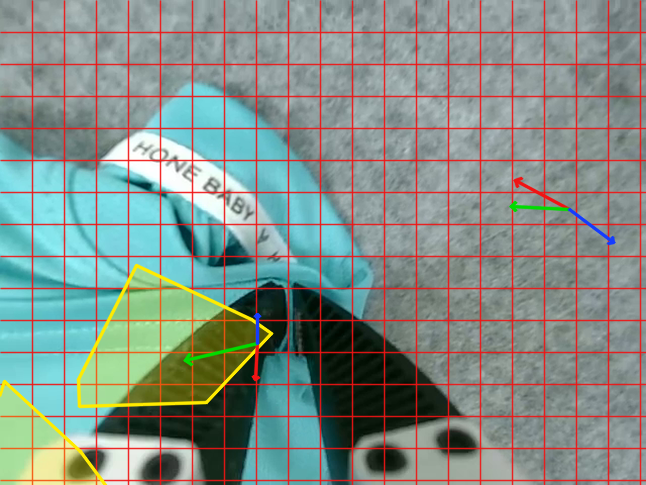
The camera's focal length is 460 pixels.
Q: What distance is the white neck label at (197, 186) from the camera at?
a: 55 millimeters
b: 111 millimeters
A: b
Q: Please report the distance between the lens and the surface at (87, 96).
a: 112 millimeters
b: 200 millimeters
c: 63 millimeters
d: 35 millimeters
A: a
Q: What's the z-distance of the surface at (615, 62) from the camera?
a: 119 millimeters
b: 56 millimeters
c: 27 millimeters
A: a
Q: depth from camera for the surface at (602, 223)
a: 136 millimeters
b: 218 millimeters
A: a
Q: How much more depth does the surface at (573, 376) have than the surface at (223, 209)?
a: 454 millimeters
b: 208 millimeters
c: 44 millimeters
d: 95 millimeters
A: c
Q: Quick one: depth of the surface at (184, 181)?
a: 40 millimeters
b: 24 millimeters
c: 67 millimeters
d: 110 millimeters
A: d
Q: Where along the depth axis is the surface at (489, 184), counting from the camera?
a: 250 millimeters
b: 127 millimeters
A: b
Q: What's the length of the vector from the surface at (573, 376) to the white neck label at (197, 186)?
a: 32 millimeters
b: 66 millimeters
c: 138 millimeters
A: c
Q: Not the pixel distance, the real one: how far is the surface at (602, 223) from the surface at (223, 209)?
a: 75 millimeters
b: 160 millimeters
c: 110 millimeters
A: c
